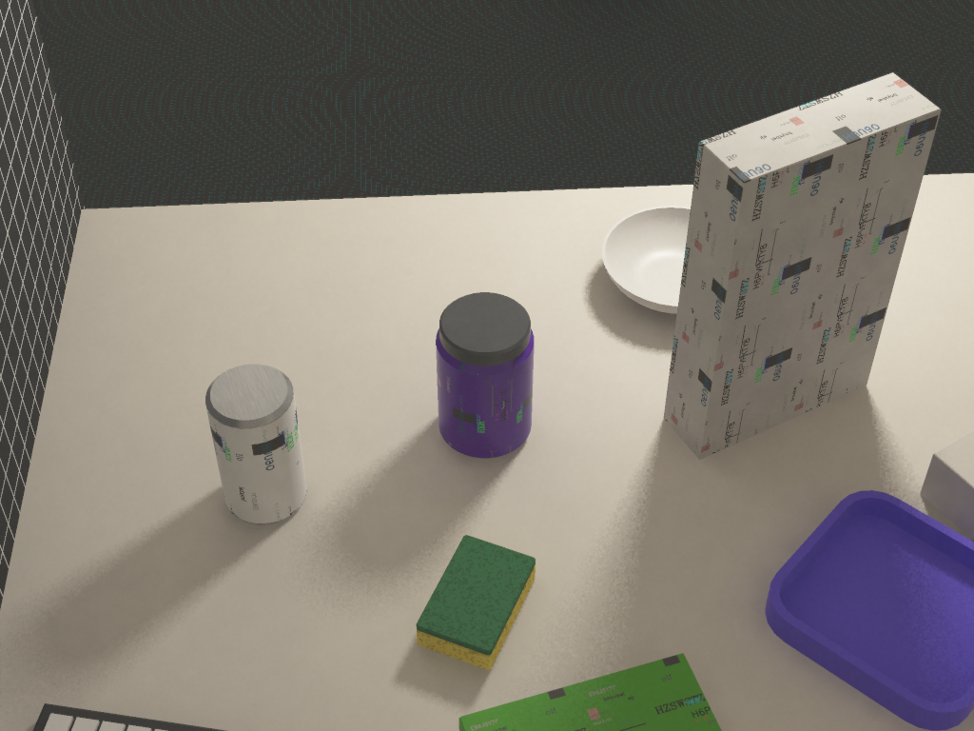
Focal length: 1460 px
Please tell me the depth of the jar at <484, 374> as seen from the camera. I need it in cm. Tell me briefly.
Looks like 112.8 cm.

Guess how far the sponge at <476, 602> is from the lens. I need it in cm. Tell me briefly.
107.4 cm.

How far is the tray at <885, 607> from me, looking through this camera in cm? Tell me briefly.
That's 109.9 cm.

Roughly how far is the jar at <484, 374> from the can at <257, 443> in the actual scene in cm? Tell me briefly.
That's roughly 18.2 cm.

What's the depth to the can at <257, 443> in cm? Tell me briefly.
Roughly 108.4 cm.

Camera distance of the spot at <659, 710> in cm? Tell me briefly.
That's 101.3 cm.

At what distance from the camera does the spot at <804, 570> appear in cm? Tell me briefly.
Estimated at 112.3 cm.

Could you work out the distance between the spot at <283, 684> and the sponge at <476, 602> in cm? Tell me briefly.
Around 15.1 cm.

